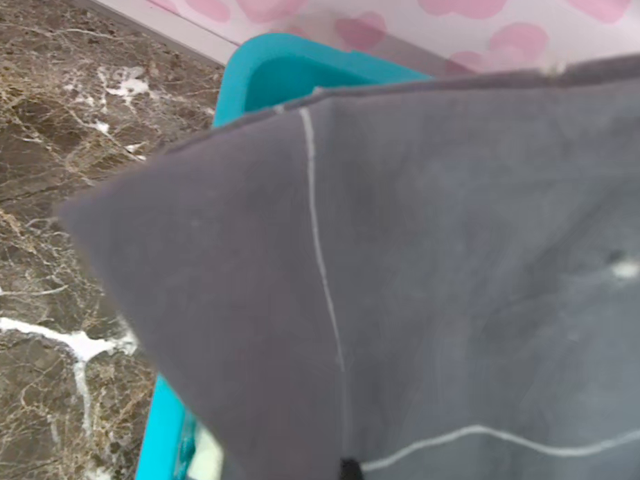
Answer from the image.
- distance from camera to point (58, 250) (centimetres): 27.9
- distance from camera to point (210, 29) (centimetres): 33.8
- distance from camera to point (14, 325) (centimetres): 26.3
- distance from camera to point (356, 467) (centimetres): 8.9
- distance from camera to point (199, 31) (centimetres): 33.9
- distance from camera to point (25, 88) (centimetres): 29.6
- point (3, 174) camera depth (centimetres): 27.9
